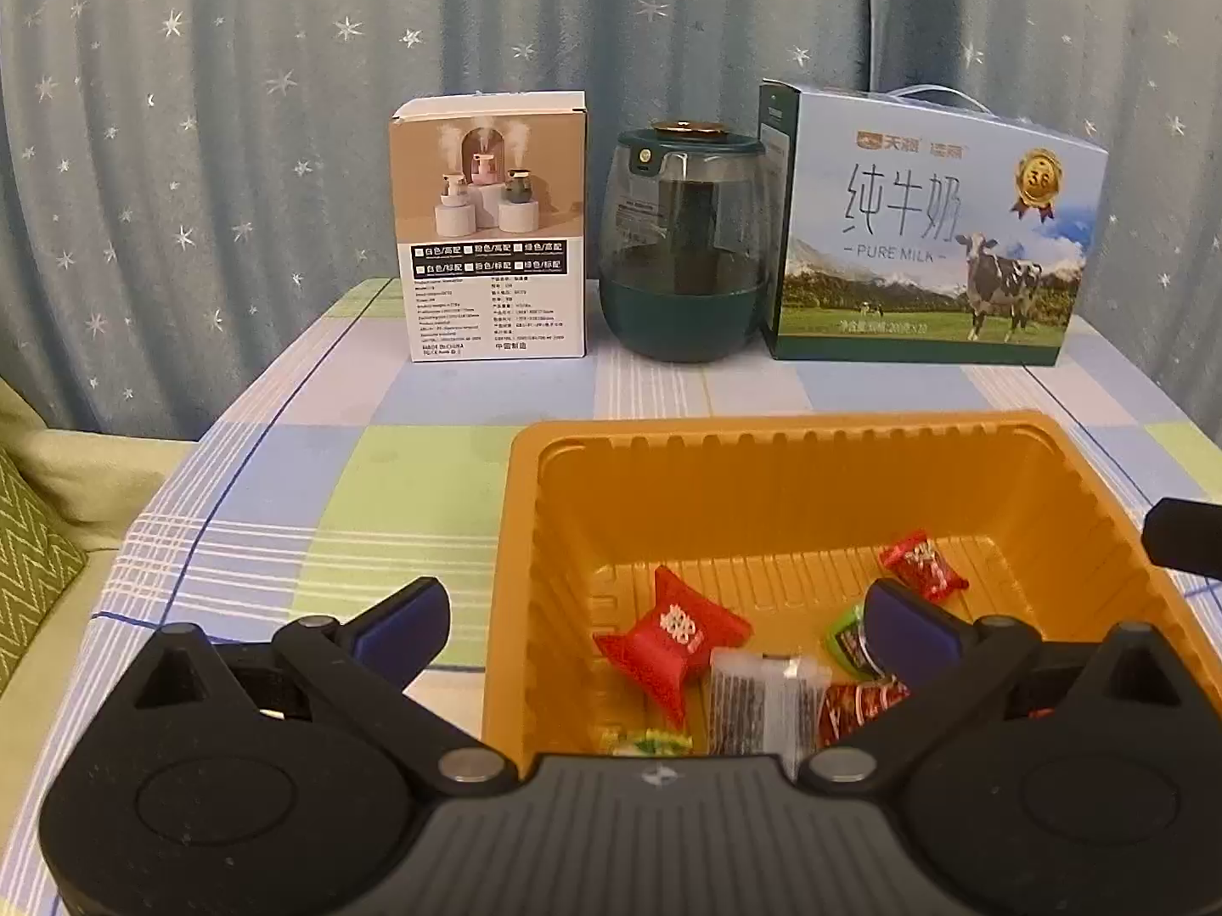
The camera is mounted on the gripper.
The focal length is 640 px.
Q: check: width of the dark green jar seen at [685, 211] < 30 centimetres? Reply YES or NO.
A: YES
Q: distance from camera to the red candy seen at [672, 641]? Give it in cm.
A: About 23.1 centimetres
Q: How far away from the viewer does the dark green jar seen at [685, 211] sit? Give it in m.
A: About 0.407 metres
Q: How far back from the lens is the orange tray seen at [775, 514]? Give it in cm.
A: About 29.5 centimetres
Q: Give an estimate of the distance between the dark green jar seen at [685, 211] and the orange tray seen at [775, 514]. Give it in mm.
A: About 220 millimetres
